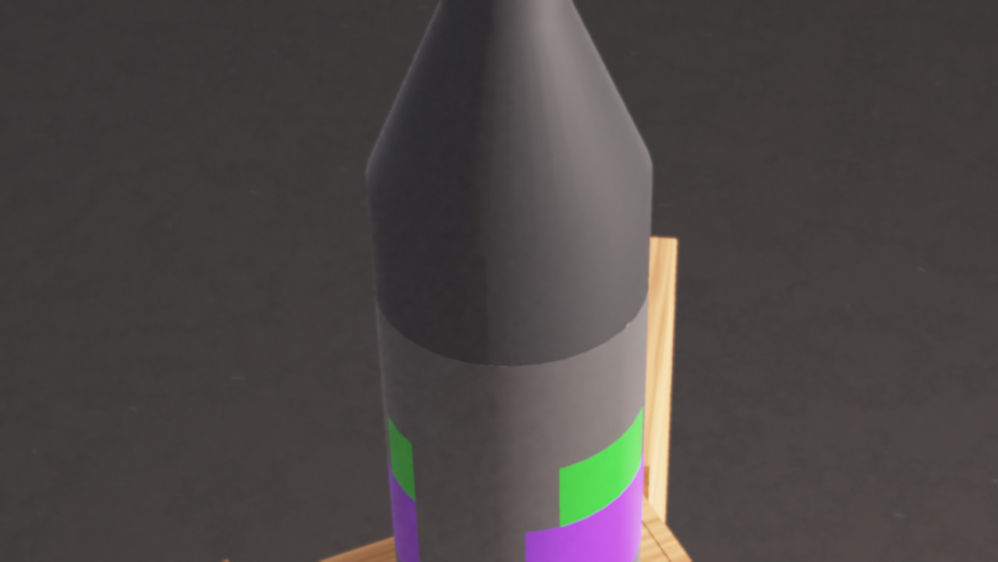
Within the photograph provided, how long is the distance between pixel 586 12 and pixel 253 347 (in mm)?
591

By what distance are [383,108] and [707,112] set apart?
0.303 meters

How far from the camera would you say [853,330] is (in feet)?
5.079

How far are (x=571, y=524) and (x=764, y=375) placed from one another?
0.980 meters

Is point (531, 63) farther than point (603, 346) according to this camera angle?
No

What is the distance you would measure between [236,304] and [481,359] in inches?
43.64

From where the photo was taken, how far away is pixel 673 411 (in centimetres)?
147.7

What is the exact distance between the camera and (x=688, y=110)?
180.5cm

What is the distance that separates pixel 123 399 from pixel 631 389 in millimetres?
1025

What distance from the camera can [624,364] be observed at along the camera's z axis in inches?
20.63

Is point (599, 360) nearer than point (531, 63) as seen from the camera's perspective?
No

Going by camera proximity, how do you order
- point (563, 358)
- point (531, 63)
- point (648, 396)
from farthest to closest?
1. point (648, 396)
2. point (563, 358)
3. point (531, 63)

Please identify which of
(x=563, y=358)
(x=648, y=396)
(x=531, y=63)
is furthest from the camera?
(x=648, y=396)

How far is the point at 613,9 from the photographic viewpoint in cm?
195.4

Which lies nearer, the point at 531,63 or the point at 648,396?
the point at 531,63

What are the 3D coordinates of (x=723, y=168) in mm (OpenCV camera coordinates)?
(200, -100, 1729)

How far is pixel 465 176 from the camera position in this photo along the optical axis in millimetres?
479

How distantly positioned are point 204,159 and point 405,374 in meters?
1.267

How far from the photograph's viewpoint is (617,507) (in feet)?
1.820

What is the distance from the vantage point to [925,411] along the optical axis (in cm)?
147.1

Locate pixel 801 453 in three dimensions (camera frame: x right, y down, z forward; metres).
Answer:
(0.225, 0.128, 1.438)

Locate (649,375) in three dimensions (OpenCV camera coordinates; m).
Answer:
(0.057, 0.035, 0.729)

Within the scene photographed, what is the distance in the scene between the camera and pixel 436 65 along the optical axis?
0.479m
